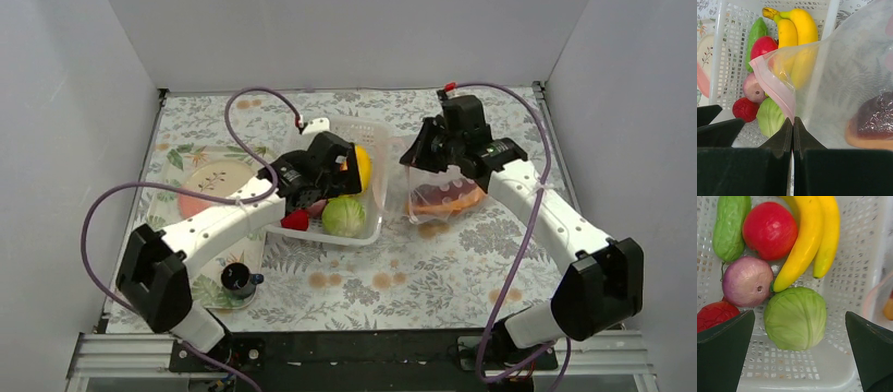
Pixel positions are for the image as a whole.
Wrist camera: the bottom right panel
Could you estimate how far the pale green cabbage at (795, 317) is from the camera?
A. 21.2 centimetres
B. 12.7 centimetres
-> A. 21.2 centimetres
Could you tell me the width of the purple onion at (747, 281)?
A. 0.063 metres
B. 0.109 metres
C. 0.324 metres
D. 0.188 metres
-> A. 0.063 metres
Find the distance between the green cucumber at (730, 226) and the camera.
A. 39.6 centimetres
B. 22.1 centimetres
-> B. 22.1 centimetres
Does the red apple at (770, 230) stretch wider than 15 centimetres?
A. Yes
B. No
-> B. No
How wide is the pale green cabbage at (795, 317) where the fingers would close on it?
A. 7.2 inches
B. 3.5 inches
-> B. 3.5 inches
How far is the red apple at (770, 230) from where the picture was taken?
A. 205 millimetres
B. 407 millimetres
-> A. 205 millimetres
